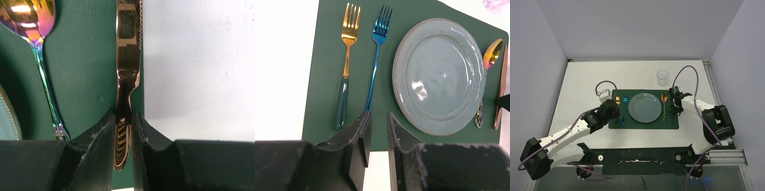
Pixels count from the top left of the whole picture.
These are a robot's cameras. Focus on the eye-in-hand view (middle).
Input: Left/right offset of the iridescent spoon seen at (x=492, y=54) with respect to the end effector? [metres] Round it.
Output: Should be 0.25 m right.
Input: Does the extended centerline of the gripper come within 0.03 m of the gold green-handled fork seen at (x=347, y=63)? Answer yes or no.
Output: No
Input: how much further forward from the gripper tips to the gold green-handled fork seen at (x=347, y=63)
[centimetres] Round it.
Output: Around 11 cm to go.
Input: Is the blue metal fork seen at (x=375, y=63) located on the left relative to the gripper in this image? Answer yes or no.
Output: Yes
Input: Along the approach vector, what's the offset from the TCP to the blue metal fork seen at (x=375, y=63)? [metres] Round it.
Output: 0.12 m from the fingertips.
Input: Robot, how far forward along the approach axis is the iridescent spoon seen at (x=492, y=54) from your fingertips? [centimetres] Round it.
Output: The iridescent spoon seen at (x=492, y=54) is 22 cm ahead.
